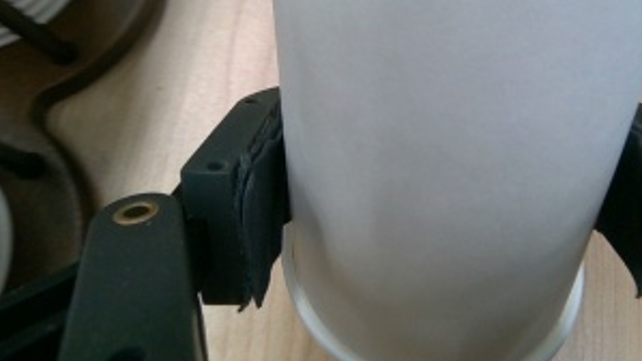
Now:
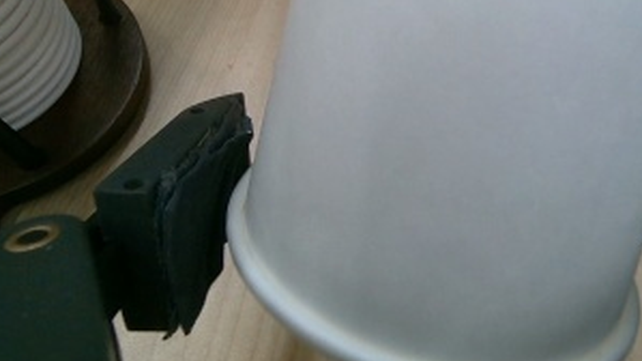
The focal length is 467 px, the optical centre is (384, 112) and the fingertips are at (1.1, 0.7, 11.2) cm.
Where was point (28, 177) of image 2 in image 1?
[65, 72]
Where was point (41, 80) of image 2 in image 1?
out of view
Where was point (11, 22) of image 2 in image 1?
out of view
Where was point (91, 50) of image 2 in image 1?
out of view
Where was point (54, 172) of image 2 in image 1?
[88, 67]
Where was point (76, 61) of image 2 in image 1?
out of view
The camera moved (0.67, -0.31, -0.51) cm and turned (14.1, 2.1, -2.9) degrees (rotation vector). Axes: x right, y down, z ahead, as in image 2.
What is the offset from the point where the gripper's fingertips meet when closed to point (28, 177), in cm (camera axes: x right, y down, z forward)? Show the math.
Same point in image 1: (65, 72)
Lens distortion: small
Without the rotation = (65, 72) rotated by (-14.1, -2.1, 2.9) degrees = (37, 171)
Shift in x = 37 − 28 = 9 px, too small to triangulate
Depth ≈ 15.3 cm
Right of the camera = (x − centre x) × depth / focal length = (28 − 384) × 15.3 / 467 = -11.7 cm
Down from the camera = (y − centre y) × depth / focal length = (177 − 112) × 15.3 / 467 = 2.1 cm
From the fingertips = (right, down, depth) − fingertips = (-11.7, 2.1, 15.3) − (1.1, 0.7, 11.2) = (-12.8, 1.4, 4.1) cm
If I closed now, would that point be between the fingertips? no
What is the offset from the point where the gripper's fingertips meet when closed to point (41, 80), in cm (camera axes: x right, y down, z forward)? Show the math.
Same point in image 1: out of view, so can't triangulate
Depth ≈ 15.6 cm
Right of the camera = (x − centre x) × depth / focal length = (41 − 384) × 15.6 / 467 = -11.5 cm
Down from the camera = (y − centre y) × depth / focal length = (80 − 112) × 15.6 / 467 = -1.1 cm
From the fingertips = (right, down, depth) − fingertips = (-11.5, -1.1, 15.6) − (1.1, 0.7, 11.2) = (-12.6, -1.8, 4.4) cm
If I closed now, would that point be between the fingertips? no
